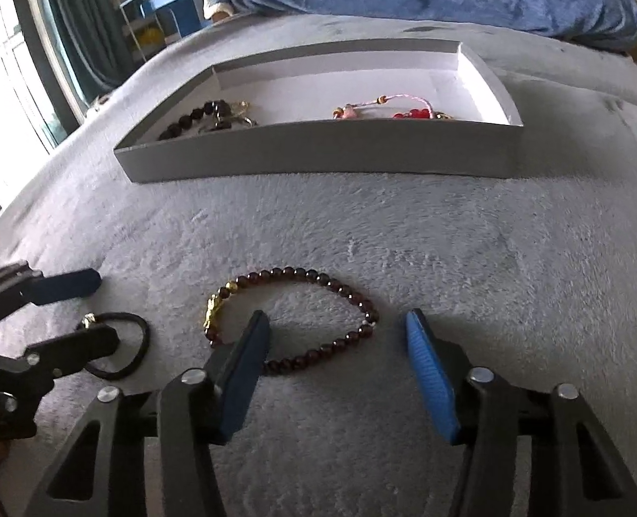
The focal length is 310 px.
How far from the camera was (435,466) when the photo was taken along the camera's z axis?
0.08m

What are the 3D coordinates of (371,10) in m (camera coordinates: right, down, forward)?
(0.138, -0.685, 0.631)

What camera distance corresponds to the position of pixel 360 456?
8.6 cm

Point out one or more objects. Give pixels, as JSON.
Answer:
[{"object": "whole dark-red bead bracelet", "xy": [295, 318]}]

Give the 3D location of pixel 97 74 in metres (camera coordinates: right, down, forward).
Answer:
(-1.387, -1.098, 1.251)

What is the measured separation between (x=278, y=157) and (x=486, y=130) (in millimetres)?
120

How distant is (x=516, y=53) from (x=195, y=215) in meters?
0.50

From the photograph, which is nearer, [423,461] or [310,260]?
[423,461]

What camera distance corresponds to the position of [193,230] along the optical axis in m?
0.17

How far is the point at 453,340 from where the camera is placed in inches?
4.16

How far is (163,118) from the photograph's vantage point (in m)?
0.25

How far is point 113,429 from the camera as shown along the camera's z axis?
0.171 feet

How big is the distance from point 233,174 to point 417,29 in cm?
47.1

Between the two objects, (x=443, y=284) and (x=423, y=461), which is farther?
(x=443, y=284)

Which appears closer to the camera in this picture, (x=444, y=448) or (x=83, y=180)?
(x=444, y=448)

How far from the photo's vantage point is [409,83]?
0.803 feet

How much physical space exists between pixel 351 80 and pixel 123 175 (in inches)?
9.62

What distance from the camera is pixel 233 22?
683 mm
